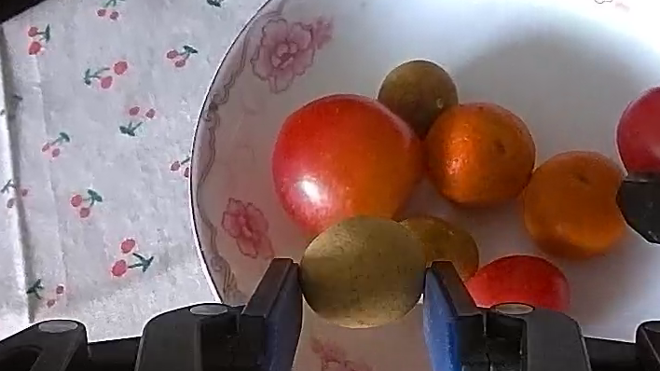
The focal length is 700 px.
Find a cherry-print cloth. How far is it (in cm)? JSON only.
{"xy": [10, 188], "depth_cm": 24.0}
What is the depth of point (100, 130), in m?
0.25
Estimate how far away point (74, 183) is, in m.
0.24
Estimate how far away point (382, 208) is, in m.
0.19
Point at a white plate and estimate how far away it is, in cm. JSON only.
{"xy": [549, 20], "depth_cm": 24.2}
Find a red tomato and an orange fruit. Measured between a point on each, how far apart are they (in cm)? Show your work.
Red tomato: pixel (342, 155), depth ~ 18.7 cm
Orange fruit: pixel (476, 150), depth ~ 19.2 cm
Difference across the image ~ 3.7 cm
Depth difference = 19.2 - 18.7 = 0.5 cm
Straight-line distance = sqrt(difference across the image**2 + depth difference**2) = sqrt(3.7**2 + 0.5**2) = 3.7 cm
